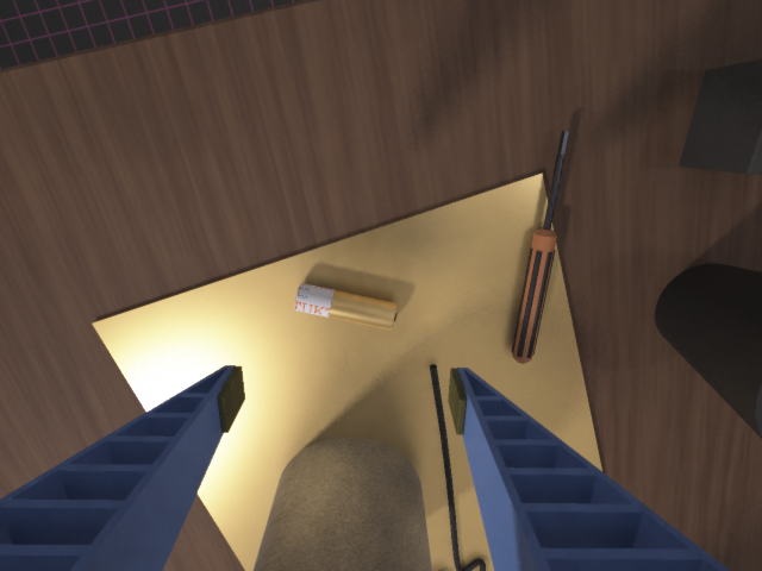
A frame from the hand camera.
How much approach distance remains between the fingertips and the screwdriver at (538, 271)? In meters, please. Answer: roughly 0.072 meters
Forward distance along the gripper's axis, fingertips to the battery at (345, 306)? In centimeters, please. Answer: roughly 6.8 centimeters
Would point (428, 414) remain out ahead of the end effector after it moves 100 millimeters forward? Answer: no
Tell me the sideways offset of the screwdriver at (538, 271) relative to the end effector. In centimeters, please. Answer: 8.9 centimeters right
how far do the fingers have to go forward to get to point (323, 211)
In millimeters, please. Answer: roughly 85 millimeters
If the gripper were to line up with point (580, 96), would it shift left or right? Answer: right
